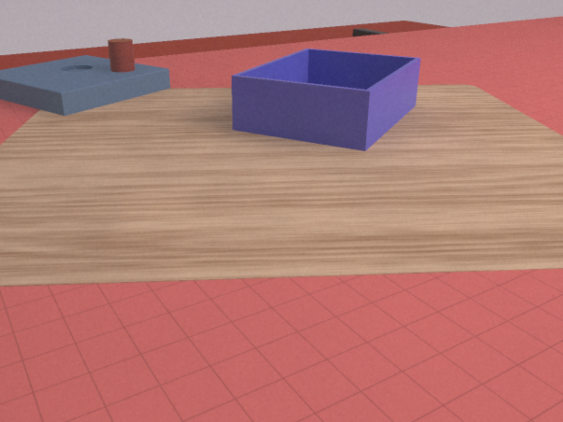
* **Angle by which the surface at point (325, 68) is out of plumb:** 0 deg
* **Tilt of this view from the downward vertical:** 65 deg
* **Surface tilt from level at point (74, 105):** 90 deg
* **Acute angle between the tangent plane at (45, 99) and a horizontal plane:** 90 deg
